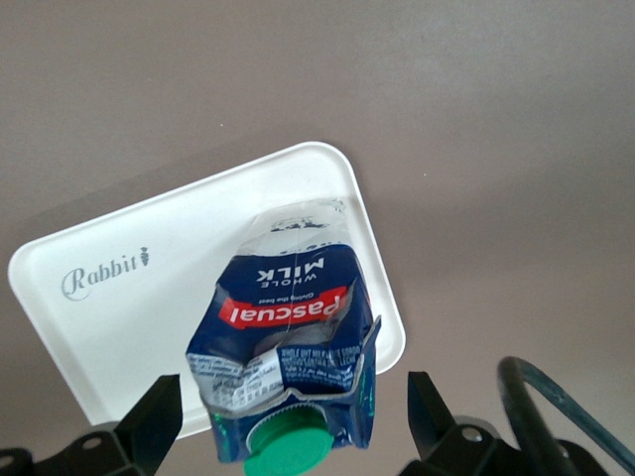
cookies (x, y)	Not in this picture.
